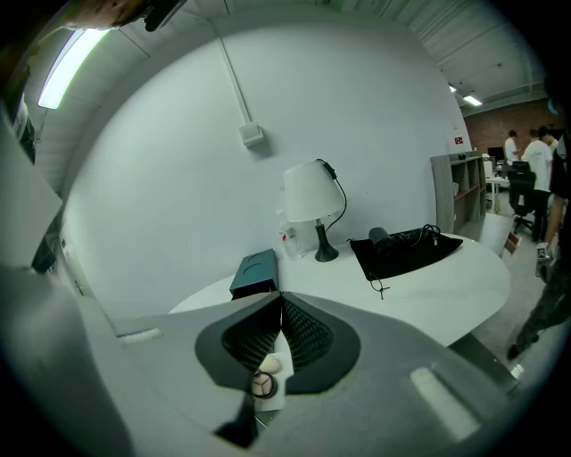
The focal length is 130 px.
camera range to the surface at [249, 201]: 58.0 cm
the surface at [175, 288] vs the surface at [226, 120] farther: The surface at [175, 288]
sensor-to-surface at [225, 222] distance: 60.0 cm
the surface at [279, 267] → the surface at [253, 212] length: 26.8 cm
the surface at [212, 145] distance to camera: 52.2 cm
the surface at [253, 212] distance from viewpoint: 59.2 cm
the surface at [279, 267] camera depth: 58.0 cm
